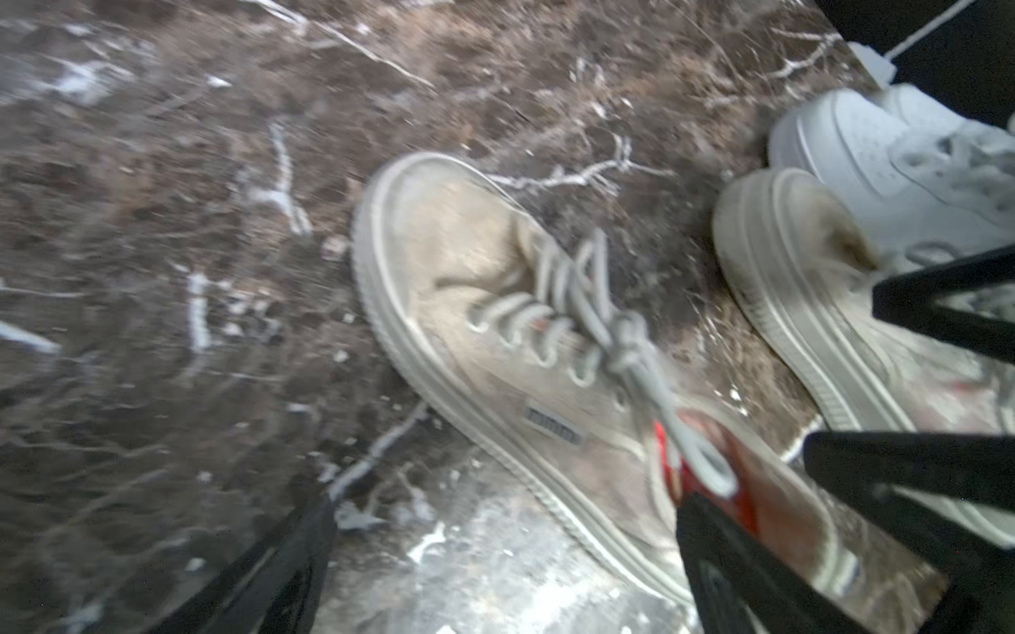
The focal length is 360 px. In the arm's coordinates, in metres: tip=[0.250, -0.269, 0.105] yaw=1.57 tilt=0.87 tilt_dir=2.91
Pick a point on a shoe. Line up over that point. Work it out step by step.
Shoe: at (502, 328)
Spot straight below the gripper: (450, 484)
Offset right in the picture ≈ 0.009 m
Offset up in the picture ≈ 0.058 m
Picture right, in the arm's axes = (cos(yaw), sin(yaw)) = (cos(1.57), sin(1.57)) = (0.001, 1.000)
Picture up, in the arm's axes = (-sin(yaw), cos(yaw)) = (-1.000, 0.001)
Move = offset right × picture right + offset up × picture up = 0.009 × (0.001, 1.000) + 0.058 × (-1.000, 0.001) = (-0.058, 0.009) m
Target = tip + move = (0.250, -0.269) + (-0.058, 0.009) = (0.192, -0.260) m
Length of the move = √((-0.058)² + 0.009²) = 0.059 m
Lined up before the move (within 0.02 m)? 0.059 ≥ 0.02, so no
